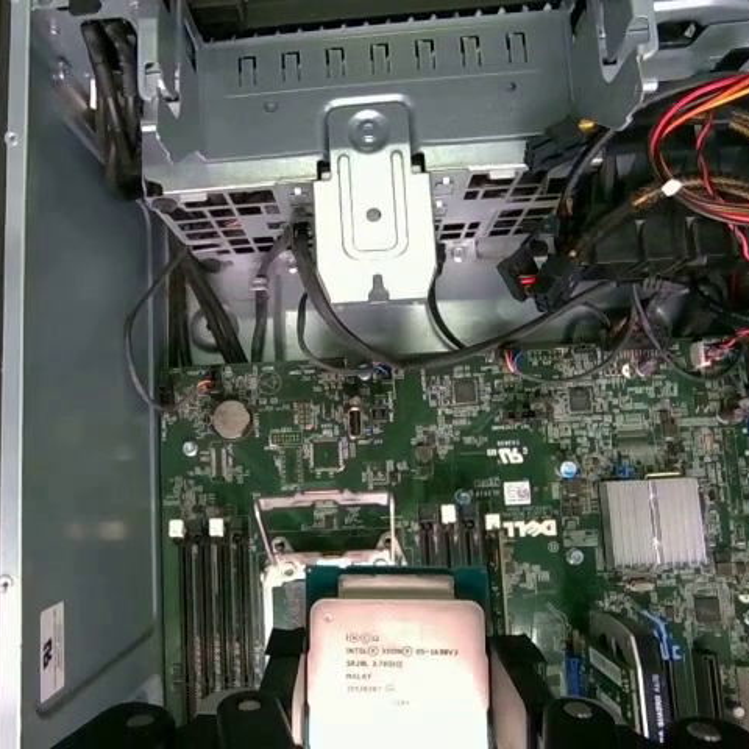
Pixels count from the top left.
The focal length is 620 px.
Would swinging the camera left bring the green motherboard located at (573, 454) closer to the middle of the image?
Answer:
No.
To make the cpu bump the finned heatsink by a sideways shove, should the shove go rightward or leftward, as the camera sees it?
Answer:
Rightward.
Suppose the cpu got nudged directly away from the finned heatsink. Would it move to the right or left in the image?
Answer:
Left.
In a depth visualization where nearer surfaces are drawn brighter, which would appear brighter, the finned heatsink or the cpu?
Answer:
The cpu.
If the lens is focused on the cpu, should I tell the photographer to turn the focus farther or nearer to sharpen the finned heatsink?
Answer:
Farther.
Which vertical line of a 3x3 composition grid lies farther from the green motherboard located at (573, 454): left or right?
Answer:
Left.
